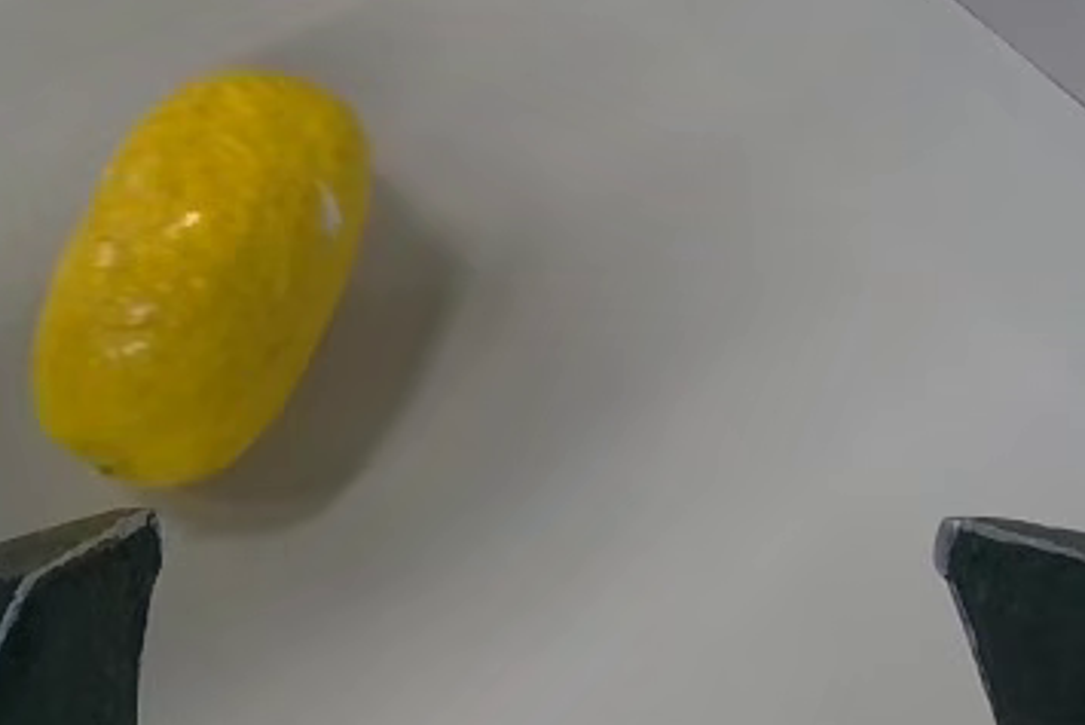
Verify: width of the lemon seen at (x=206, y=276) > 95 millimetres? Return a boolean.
False

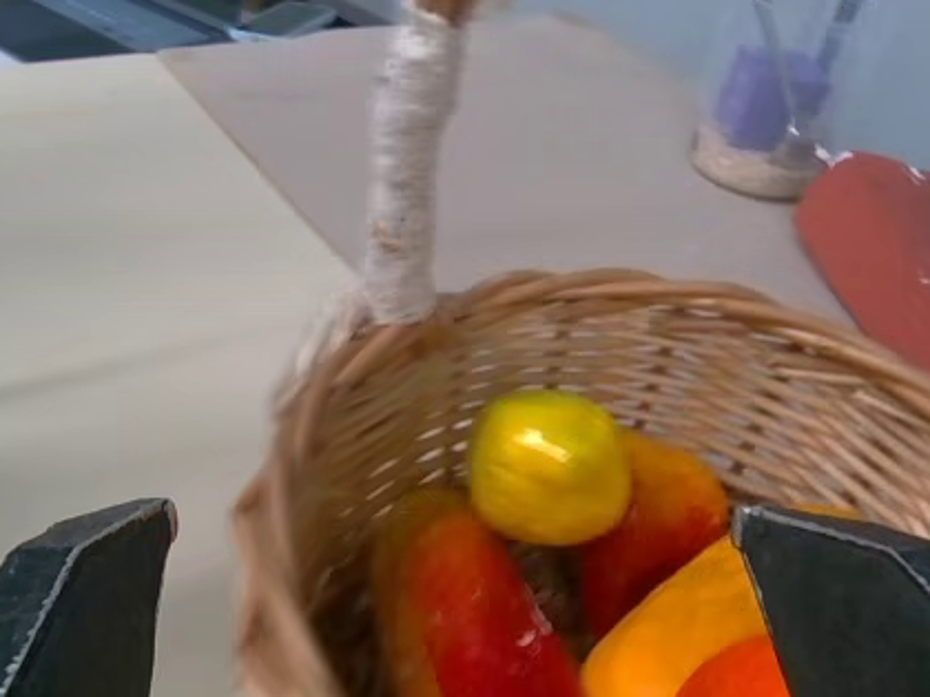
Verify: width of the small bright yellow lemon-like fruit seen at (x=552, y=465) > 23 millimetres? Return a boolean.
True

